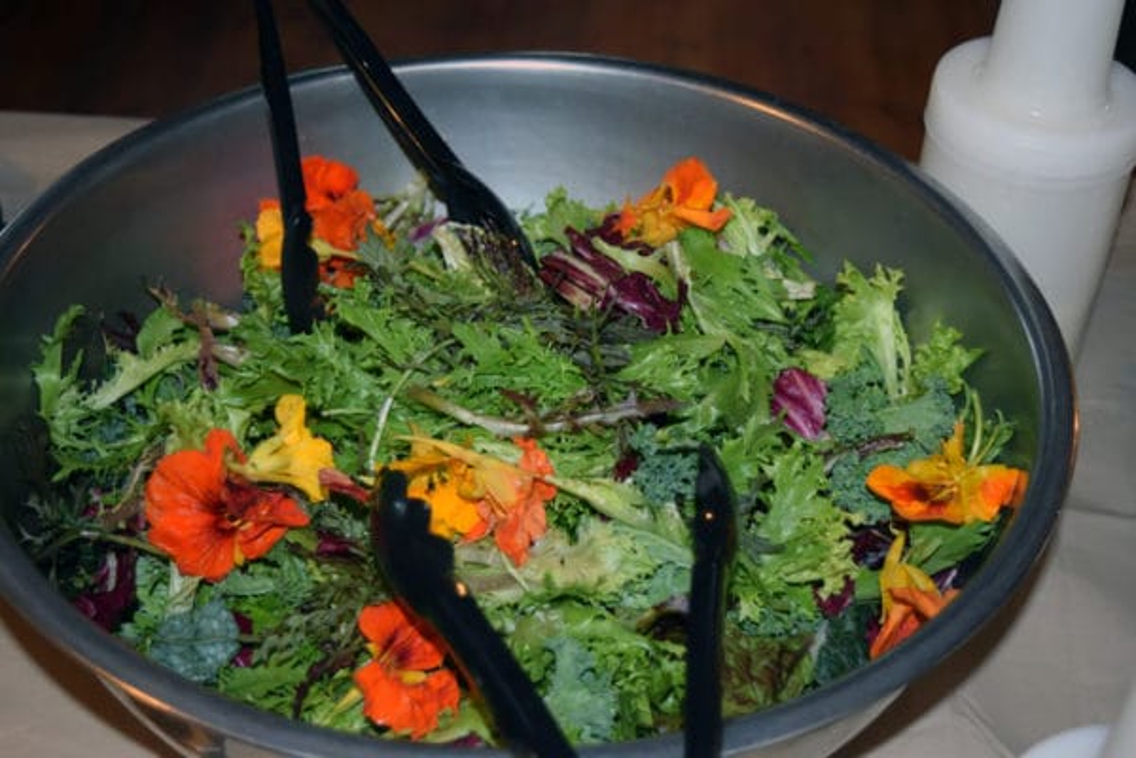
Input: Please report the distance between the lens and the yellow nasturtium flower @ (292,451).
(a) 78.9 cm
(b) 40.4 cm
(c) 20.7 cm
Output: a
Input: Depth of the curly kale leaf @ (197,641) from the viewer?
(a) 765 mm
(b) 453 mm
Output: a
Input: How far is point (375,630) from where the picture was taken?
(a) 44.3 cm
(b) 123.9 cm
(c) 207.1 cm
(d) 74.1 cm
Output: d
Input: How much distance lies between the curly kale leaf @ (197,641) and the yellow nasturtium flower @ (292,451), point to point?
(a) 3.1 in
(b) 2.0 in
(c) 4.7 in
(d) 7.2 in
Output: a
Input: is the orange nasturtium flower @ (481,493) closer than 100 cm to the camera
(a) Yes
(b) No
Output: a
